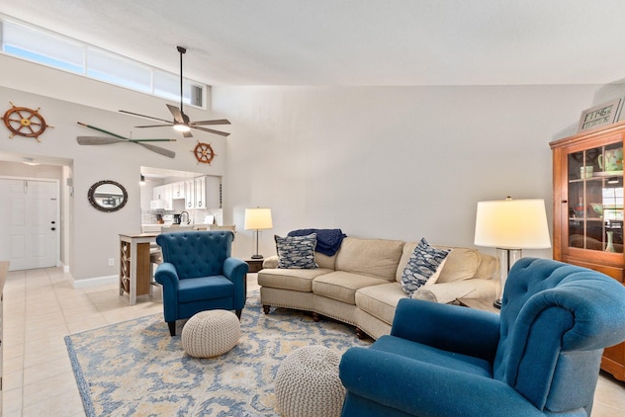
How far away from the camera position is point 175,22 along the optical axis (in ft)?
8.97

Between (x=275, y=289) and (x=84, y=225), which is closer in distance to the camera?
(x=275, y=289)

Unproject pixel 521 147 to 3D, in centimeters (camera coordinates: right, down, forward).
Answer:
(195, -57, 267)

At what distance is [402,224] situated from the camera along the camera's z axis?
3413 mm

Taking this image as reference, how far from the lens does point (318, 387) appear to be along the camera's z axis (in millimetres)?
1465

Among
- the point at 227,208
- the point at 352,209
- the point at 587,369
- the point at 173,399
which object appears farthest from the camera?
the point at 227,208

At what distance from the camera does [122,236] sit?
12.9 ft

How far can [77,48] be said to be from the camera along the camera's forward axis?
4556 mm

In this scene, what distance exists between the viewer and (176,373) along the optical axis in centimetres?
205

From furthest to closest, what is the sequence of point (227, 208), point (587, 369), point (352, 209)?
point (227, 208)
point (352, 209)
point (587, 369)

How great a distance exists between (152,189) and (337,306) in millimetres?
7632

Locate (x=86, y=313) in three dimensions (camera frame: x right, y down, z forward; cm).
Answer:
(-257, 120, 329)

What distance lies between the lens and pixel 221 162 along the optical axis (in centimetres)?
610

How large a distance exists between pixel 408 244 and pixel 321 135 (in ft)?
6.82

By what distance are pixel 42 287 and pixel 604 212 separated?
22.2 feet

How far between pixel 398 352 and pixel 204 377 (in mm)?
1389

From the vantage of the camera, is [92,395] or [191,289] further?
[191,289]

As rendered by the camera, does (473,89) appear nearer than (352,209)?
Yes

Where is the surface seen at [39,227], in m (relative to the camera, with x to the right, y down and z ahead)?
(-5.60, 0.39, 5.91)

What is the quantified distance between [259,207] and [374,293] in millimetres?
3257

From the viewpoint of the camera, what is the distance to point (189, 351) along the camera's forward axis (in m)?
2.19

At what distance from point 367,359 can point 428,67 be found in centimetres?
244

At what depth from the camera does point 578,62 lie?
2.01 meters
